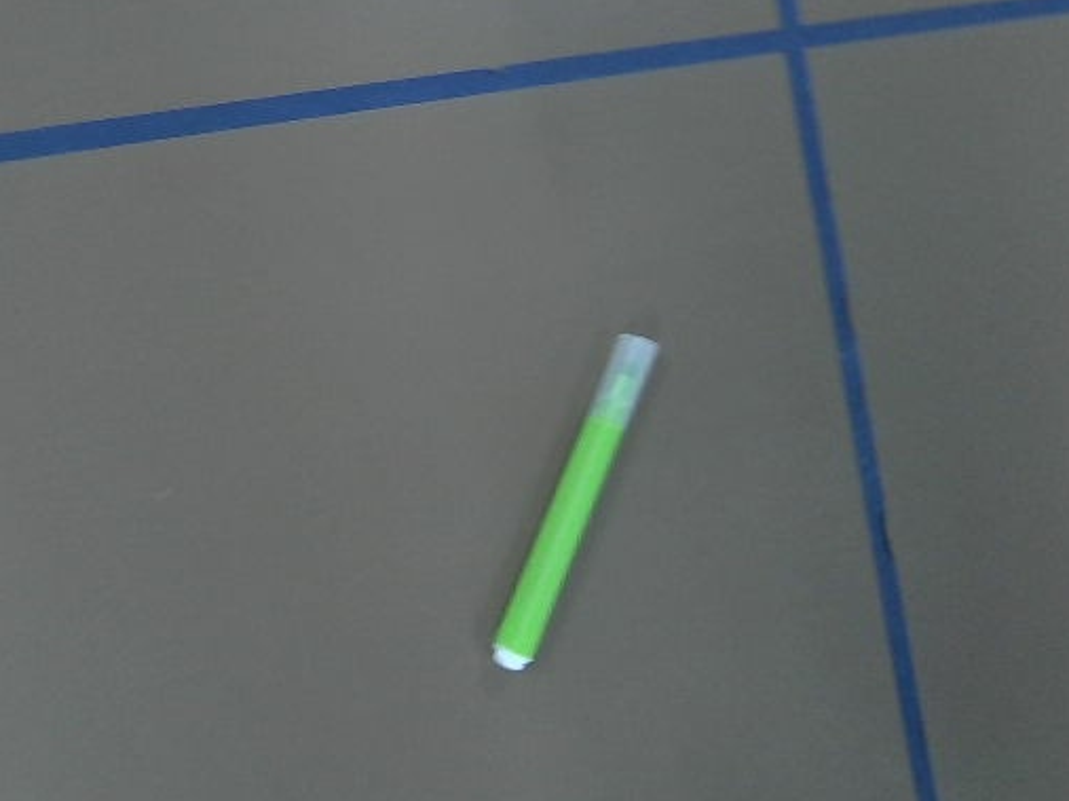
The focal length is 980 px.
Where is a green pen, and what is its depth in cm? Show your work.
Pixel: (539, 584)
Edge pixels: (506, 669), (639, 337)
Size in the image = √((639 − 506)² + (669 − 337)²) = 358 px
Actual size ≈ 14.2 cm
Distance from the camera = focal length × actual size ÷ size in the image = 980 × 14.2 ÷ 358 = 38.9 cm
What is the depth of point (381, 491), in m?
0.378
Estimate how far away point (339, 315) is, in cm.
37.6
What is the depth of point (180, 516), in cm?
36.0
